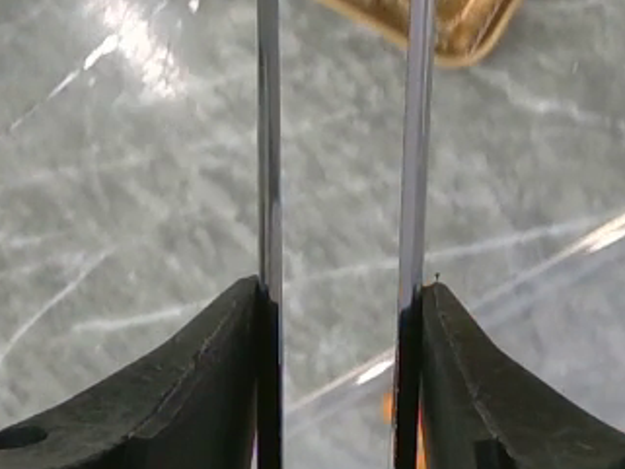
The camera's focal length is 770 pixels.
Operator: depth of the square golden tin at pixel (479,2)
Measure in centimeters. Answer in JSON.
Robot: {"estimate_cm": 31.0}
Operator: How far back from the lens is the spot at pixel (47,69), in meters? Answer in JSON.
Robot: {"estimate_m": 0.368}
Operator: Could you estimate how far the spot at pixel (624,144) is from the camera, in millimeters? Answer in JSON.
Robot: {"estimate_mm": 338}
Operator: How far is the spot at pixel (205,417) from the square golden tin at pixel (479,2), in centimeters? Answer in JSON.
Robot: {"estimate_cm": 26.0}
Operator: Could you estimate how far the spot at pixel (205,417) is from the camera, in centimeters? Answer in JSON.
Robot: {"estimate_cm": 9.2}
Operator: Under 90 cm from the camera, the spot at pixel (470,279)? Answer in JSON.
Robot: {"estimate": true}
